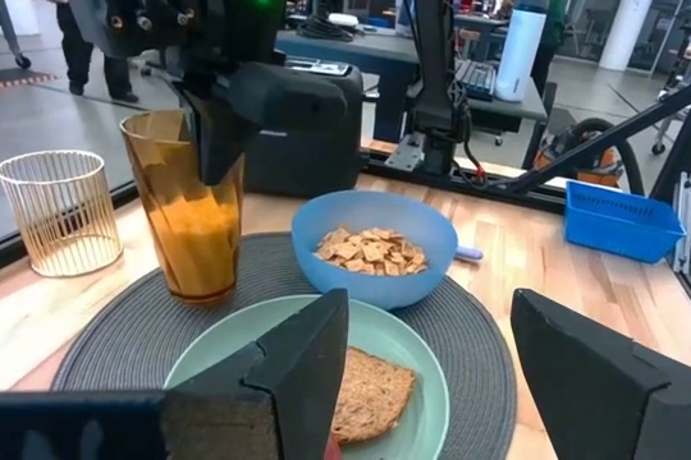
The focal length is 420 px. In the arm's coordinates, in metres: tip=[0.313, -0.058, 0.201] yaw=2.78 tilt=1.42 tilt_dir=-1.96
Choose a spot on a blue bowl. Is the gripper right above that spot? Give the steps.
Blue bowl: at (360, 210)
Where the gripper would land: below the picture
Offset right in the picture ≈ -0.025 m
Offset up in the picture ≈ 0.371 m
Picture right, in the arm's axes = (cos(yaw), sin(yaw)) = (cos(2.78), sin(2.78)) = (-0.935, 0.354)
Picture up, in the arm's axes = (-sin(yaw), cos(yaw)) = (-0.354, -0.935)
Move = offset right × picture right + offset up × picture up = -0.025 × (-0.935, 0.354) + 0.371 × (-0.354, -0.935) = (-0.108, -0.356) m
Target = tip + move = (0.313, -0.058) + (-0.108, -0.356) = (0.205, -0.414) m
Distance to move = √((-0.108)² + (-0.356)²) = 0.372 m
Lined up (within 0.02 m)? 0.372 ≥ 0.02, so no
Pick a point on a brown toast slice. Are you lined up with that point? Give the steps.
Brown toast slice: at (378, 382)
Where the gripper would land: below the picture
Offset right in the picture ≈ 0.009 m
Offset up in the picture ≈ 0.136 m
Picture right, in the arm's axes = (cos(yaw), sin(yaw)) = (cos(2.78), sin(2.78)) = (-0.935, 0.354)
Picture up, in the arm's axes = (-sin(yaw), cos(yaw)) = (-0.354, -0.935)
Move = offset right × picture right + offset up × picture up = 0.009 × (-0.935, 0.354) + 0.136 × (-0.354, -0.935) = (-0.057, -0.124) m
Target = tip + move = (0.313, -0.058) + (-0.057, -0.124) = (0.256, -0.182) m
Distance to move = √((-0.057)² + (-0.124)²) = 0.136 m
Lined up (within 0.02 m)? 0.136 ≥ 0.02, so no
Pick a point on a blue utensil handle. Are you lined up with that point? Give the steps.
Blue utensil handle: at (471, 254)
Where the gripper would land: below the picture
Offset right in the picture ≈ 0.120 m
Offset up in the picture ≈ 0.358 m
Picture right, in the arm's axes = (cos(yaw), sin(yaw)) = (cos(2.78), sin(2.78)) = (-0.935, 0.354)
Picture up, in the arm's axes = (-sin(yaw), cos(yaw)) = (-0.354, -0.935)
Move = offset right × picture right + offset up × picture up = 0.120 × (-0.935, 0.354) + 0.358 × (-0.354, -0.935) = (-0.239, -0.292) m
Target = tip + move = (0.313, -0.058) + (-0.239, -0.292) = (0.074, -0.350) m
Distance to move = √((-0.239)² + (-0.292)²) = 0.377 m
Lined up (within 0.02 m)? 0.377 ≥ 0.02, so no
